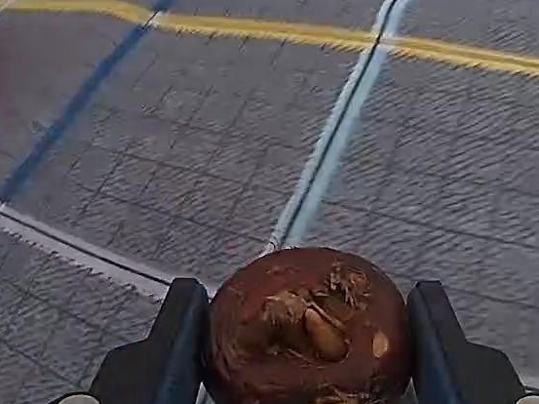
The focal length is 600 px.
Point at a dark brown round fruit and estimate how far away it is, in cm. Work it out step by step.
Pixel: (309, 351)
Edge pixels: (206, 348), (411, 348)
Size in the image = 411 - 206 = 205 px
Actual size ≈ 3.7 cm
Depth = focal length · actual size / size in the image = 600 · 3.7 / 205 = 10.8 cm
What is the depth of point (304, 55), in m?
0.218
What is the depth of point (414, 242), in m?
0.155
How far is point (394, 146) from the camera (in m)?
0.180
